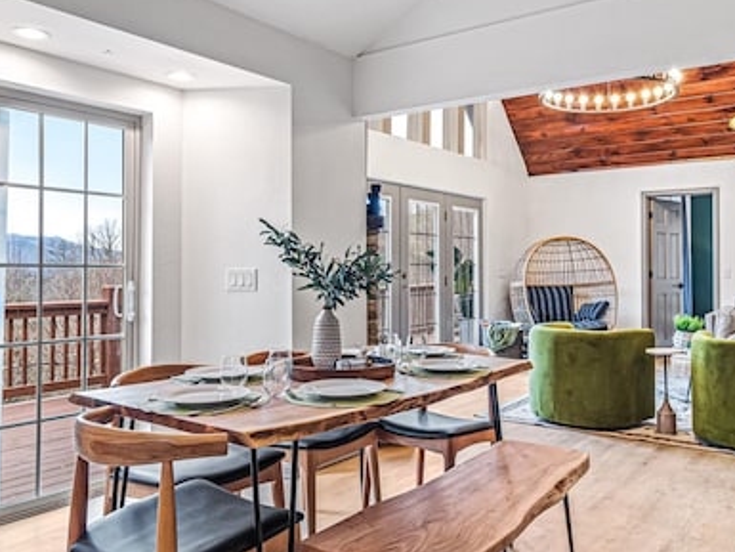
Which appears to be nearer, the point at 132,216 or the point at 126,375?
the point at 126,375

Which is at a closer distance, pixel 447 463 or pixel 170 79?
pixel 447 463

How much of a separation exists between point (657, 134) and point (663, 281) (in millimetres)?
2048

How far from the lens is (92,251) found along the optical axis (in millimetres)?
3446

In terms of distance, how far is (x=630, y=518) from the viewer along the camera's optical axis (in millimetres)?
3003

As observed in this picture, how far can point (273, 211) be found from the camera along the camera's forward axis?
3538 mm

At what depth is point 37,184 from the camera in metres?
3.23

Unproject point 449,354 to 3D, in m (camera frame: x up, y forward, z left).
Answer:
(-0.31, 2.57, -0.33)

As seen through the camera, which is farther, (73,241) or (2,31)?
(73,241)

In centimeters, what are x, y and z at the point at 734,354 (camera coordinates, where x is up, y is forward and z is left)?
(-48, 391, -224)

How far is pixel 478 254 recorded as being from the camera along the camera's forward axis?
26.5 feet

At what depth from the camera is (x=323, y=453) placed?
2.56 meters

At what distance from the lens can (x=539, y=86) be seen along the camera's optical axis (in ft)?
10.6

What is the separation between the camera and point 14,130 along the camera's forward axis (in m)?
3.15

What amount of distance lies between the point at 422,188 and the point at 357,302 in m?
3.33

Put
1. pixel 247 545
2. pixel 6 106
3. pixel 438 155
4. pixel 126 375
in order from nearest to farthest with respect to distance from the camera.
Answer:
pixel 247 545
pixel 126 375
pixel 6 106
pixel 438 155

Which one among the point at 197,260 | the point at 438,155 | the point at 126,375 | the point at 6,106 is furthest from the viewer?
the point at 438,155

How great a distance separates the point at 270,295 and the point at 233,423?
1.86 m

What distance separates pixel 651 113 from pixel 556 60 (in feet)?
16.3

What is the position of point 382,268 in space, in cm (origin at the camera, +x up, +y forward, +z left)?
(3, 237, -6)

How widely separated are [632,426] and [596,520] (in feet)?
5.93

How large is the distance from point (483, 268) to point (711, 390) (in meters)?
4.19

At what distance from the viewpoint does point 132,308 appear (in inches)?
141
